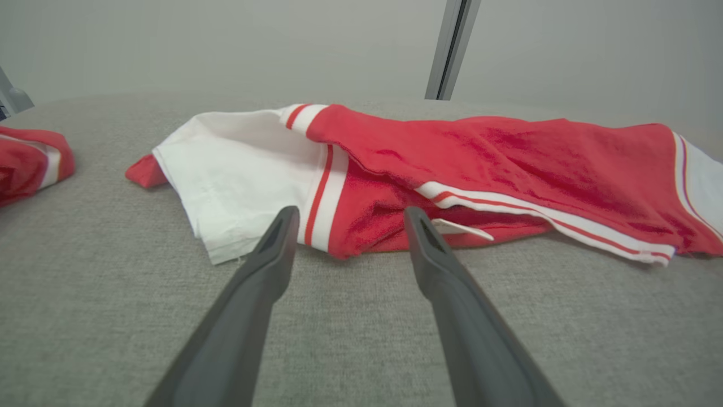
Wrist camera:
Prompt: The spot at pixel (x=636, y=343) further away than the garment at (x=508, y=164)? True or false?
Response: False

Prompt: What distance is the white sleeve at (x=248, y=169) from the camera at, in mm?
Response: Roughly 155mm.

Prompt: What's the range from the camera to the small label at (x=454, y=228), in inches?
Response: I'd estimate 5.9in.

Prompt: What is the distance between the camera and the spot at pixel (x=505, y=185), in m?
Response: Looks like 0.171m.

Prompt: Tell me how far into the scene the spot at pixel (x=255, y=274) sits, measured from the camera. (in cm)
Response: That's 7.3cm.

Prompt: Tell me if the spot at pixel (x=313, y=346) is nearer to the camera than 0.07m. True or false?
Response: False

